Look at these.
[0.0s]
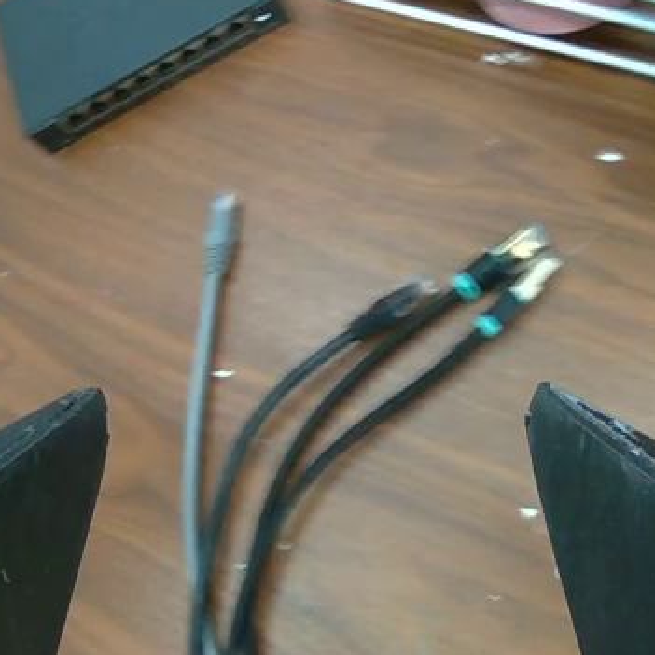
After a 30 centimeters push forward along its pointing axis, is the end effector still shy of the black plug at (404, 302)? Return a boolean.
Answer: False
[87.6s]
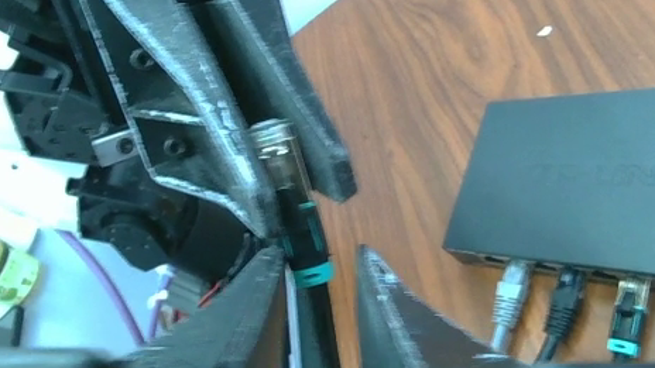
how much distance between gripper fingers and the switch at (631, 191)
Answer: The gap is 18.5 centimeters.
